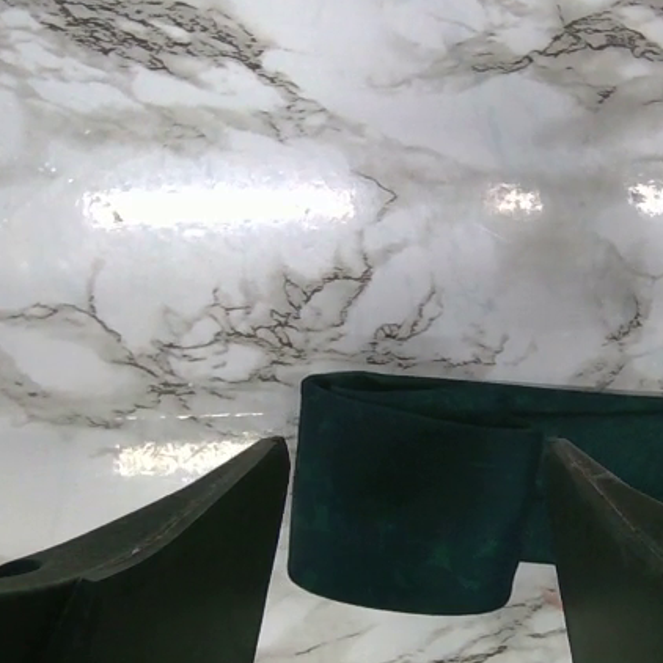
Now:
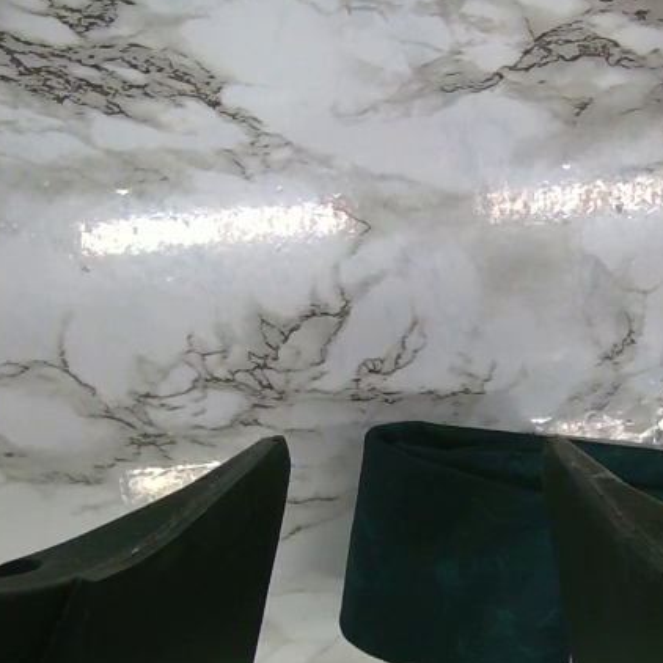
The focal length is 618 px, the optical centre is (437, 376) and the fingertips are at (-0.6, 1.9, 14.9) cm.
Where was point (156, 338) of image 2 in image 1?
[183, 290]
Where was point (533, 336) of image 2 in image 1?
[544, 313]
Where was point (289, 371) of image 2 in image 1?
[309, 331]
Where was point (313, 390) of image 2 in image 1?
[331, 350]
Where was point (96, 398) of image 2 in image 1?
[121, 344]
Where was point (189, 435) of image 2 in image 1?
[208, 387]
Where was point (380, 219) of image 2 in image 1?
[407, 189]
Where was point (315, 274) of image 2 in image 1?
[339, 238]
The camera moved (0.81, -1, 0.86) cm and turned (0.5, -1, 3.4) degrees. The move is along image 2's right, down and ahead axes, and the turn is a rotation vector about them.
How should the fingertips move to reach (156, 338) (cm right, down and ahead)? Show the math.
In image 1: (183, 290)
Lens distortion: small
Without the rotation = (183, 290) rotated by (-0.5, 1, -3.4) degrees = (191, 311)
Parallax in x = 191 - 156 = 35 px
Pixels from centre = 191 - 437 = -246 px
Depth = (focal length · move right - pixels from centre · move ahead) / parallax = (618 · 0.81 - (-246) · 0.86) / 35 = (500.58 - (-211.56)) / 35 = 712.14 / 35 = 20.3 cm
Right of the camera = (x - centre x) · depth / focal length = (156 - 437) · 20.3 / 618 = -9.2 cm
Down from the camera = (y - centre y) · depth / focal length = (338 - 376) · 20.3 / 618 = -1.2 cm
Offset = (right, down, depth) - fingertips = (-9.2, -1.2, 20.3) - (-0.6, 1.9, 14.9) = (-8.6, -3.1, 5.4) cm
Between the fingers? no
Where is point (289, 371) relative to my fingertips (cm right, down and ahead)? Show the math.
In image 1: (309, 331)
Lens distortion: small
Without the rotation = (309, 331) rotated by (-0.5, 1, -3.4) degrees = (318, 344)
Parallax in x = 318 - 289 = 29 px
Pixels from centre = 318 - 437 = -119 px
Depth = (focal length · move right - pixels from centre · move ahead) / parallax = (618 · 0.81 - (-119) · 0.86) / 29 = (500.58 - (-102.34)) / 29 = 602.92 / 29 = 20.8 cm
Right of the camera = (x - centre x) · depth / focal length = (289 - 437) · 20.8 / 618 = -5.0 cm
Down from the camera = (y - centre y) · depth / focal length = (371 - 376) · 20.8 / 618 = -0.2 cm
Offset = (right, down, depth) - fingertips = (-5.0, -0.2, 20.8) - (-0.6, 1.9, 14.9) = (-4.4, -2.1, 5.9) cm
Between the fingers? no
